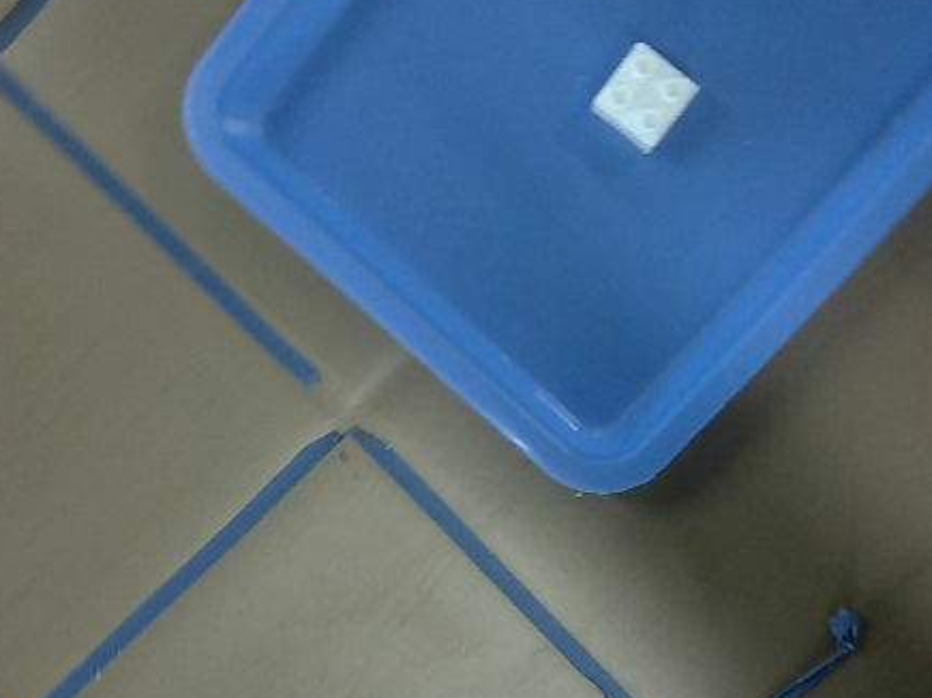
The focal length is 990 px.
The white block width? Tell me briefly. About 3.3 cm, judging by the image.
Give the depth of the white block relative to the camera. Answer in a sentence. I'd estimate 42.9 cm.
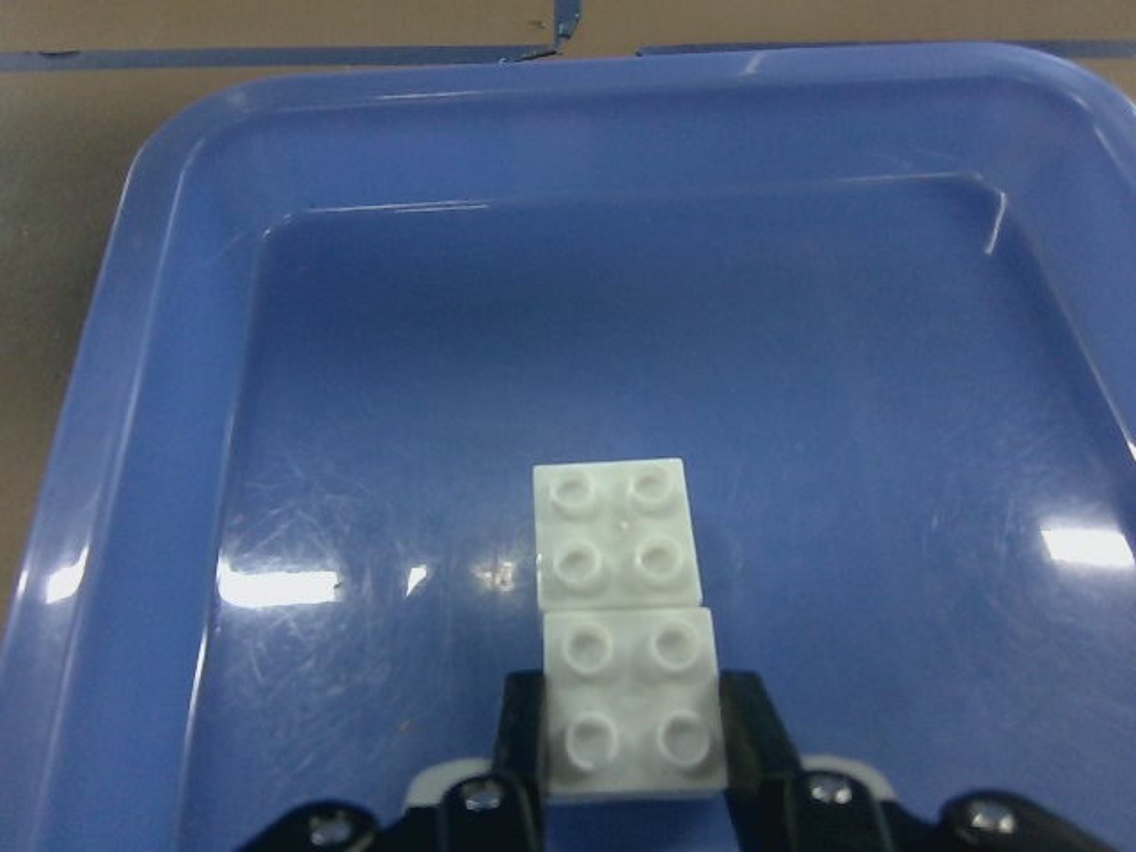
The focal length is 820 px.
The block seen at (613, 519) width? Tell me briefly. About 3.1 cm, judging by the image.
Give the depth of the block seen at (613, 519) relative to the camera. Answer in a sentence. I'd estimate 16.6 cm.
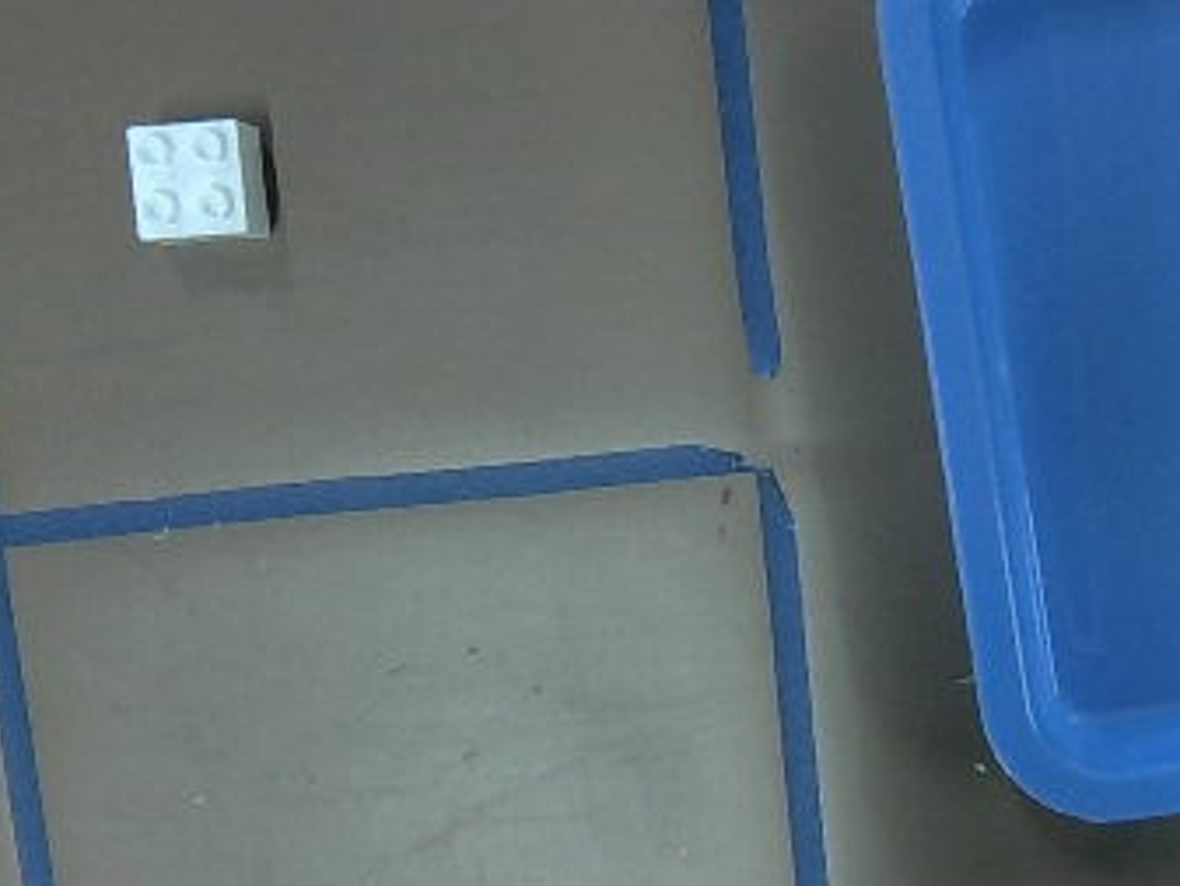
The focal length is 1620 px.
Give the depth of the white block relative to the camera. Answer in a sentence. I'd estimate 47.2 cm.
